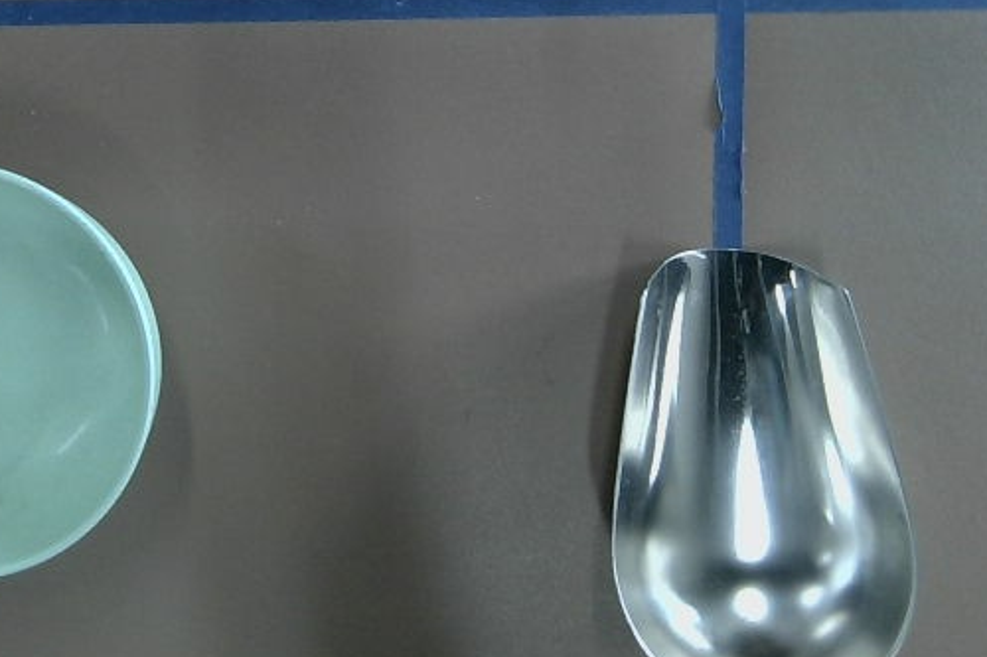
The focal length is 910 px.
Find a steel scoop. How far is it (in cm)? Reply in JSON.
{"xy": [760, 492], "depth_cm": 30.5}
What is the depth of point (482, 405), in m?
0.337
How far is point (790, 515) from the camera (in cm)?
30.5
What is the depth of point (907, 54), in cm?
32.1
